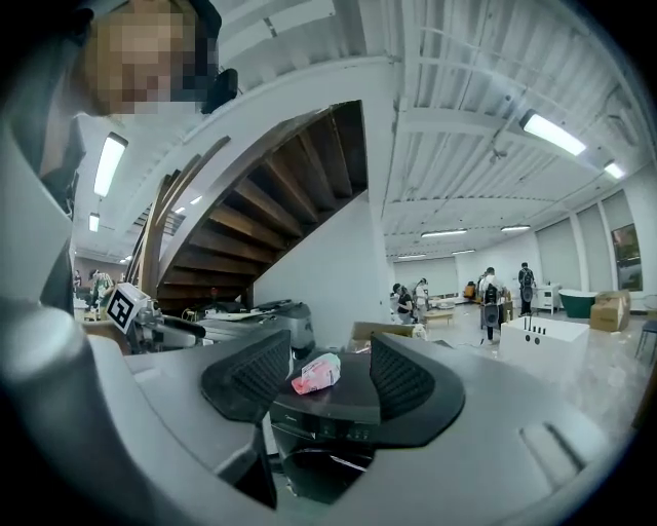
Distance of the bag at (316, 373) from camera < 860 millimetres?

Yep

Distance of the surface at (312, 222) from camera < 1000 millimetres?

Nope

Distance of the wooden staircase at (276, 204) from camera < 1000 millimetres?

Nope

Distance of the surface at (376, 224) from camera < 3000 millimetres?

Yep

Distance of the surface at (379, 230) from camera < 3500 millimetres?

Yep

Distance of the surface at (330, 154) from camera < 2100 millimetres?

Yep

